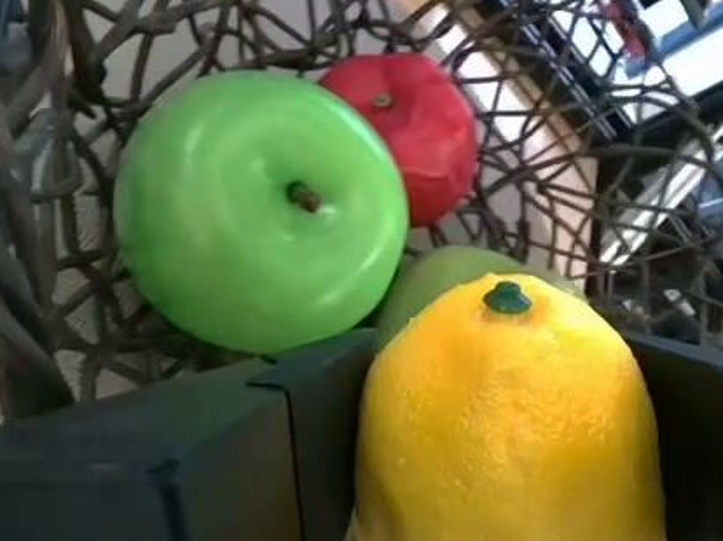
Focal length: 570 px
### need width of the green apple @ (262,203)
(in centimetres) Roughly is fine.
around 7 centimetres

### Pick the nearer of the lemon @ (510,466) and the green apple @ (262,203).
the lemon

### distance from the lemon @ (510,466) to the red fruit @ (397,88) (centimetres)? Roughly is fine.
around 15 centimetres

